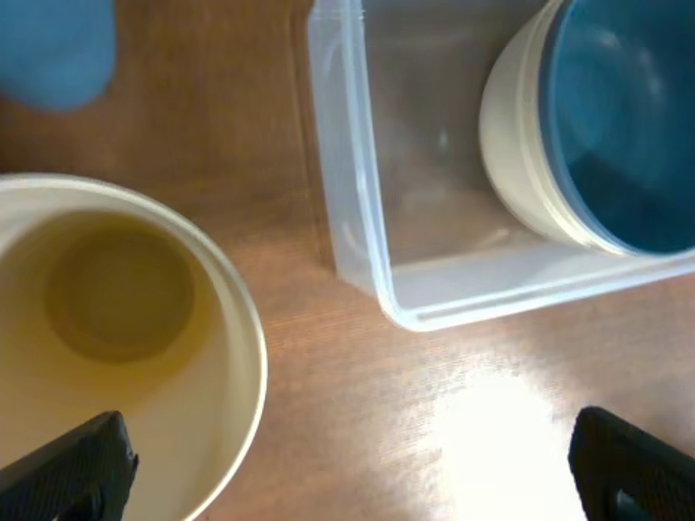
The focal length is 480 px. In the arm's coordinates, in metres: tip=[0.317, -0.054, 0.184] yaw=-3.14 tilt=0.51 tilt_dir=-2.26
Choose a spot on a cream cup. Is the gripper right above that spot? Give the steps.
Cream cup: at (77, 339)
Spot straight below the gripper: (240, 299)
Gap right in the picture ≈ -0.084 m
Gap up in the picture ≈ -0.016 m
Picture right, in the arm's axes = (cos(yaw), sin(yaw)) = (cos(-3.14), sin(-3.14)) = (-1.000, -0.002)
Picture up, in the arm's axes = (-sin(yaw), cos(yaw)) = (0.002, -1.000)
Move = gap right × picture right + gap up × picture up = -0.084 × (-1.000, -0.002) + (-0.016) × (0.002, -1.000) = (0.084, 0.016) m
Target = tip + move = (0.317, -0.054) + (0.084, 0.016) = (0.401, -0.038) m
Distance to move = √(0.084² + 0.016²) = 0.086 m
Lined up (within 0.02 m)? 0.086 ≥ 0.02, so no
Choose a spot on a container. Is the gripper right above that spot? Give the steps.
Container: at (370, 221)
Spot straight below the gripper: (240, 299)
Gap right in the picture ≈ 0.046 m
Gap up in the picture ≈ 0.046 m
Picture right, in the arm's axes = (cos(yaw), sin(yaw)) = (cos(-3.14), sin(-3.14)) = (-1.000, -0.002)
Picture up, in the arm's axes = (-sin(yaw), cos(yaw)) = (0.002, -1.000)
Move = gap right × picture right + gap up × picture up = 0.046 × (-1.000, -0.002) + 0.046 × (0.002, -1.000) = (-0.046, -0.046) m
Target = tip + move = (0.317, -0.054) + (-0.046, -0.046) = (0.271, -0.100) m
Distance to move = √((-0.046)² + (-0.046)²) = 0.065 m
Lined up (within 0.02 m)? 0.065 ≥ 0.02, so no
